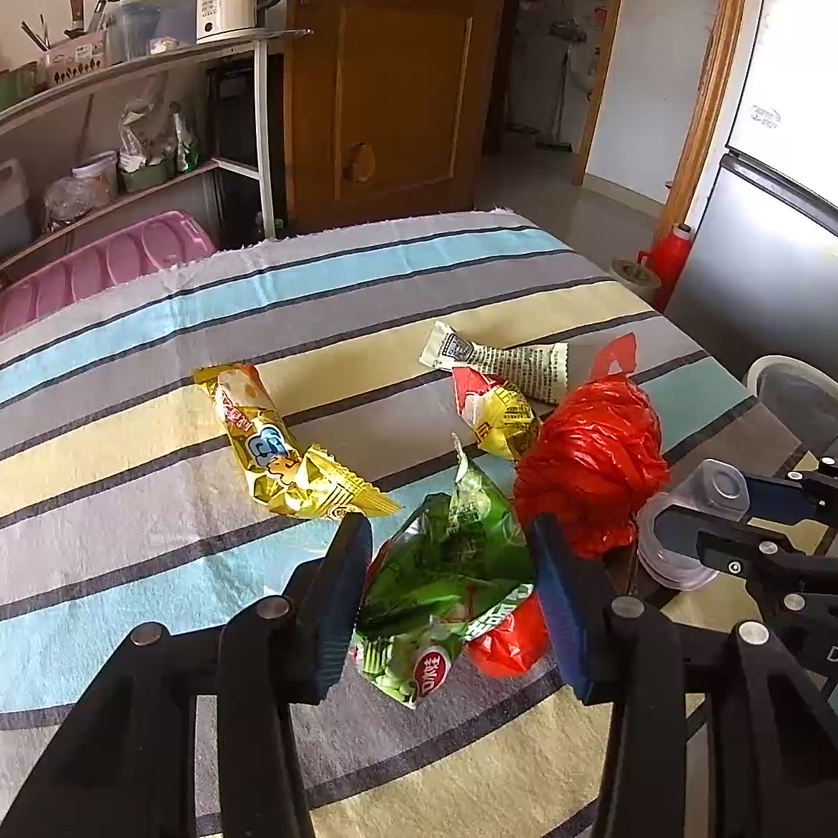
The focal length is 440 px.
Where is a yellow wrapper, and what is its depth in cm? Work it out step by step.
Location: (502, 420)
Opposite edges: (467, 424), (520, 392)
Size in the image = sqrt((520 - 467)**2 + (424 - 392)**2) = 62 px
Actual size ~ 2.8 cm
Distance = focal length * actual size / size in the image = 440 * 2.8 / 62 = 19.9 cm
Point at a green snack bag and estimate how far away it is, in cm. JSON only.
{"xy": [455, 568], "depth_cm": 10.8}
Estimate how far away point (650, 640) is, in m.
0.07
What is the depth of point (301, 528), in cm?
16.2
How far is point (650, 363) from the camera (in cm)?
26.2
